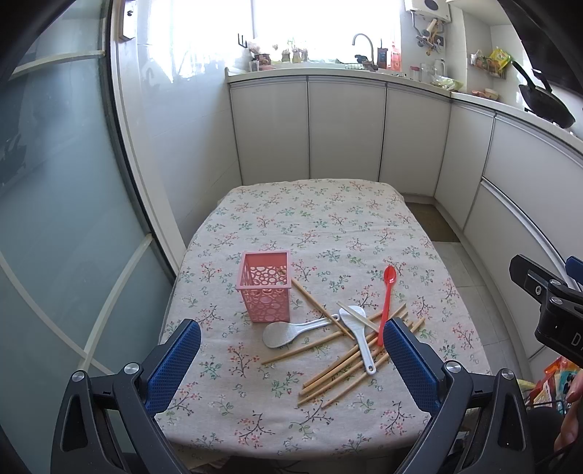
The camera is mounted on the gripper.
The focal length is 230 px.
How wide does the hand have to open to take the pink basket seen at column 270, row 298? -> 78 mm.
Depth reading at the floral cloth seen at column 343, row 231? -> 567 mm.
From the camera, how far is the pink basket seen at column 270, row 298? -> 331 mm.
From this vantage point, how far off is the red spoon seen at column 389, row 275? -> 433 mm.
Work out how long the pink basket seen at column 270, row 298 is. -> 121 mm.
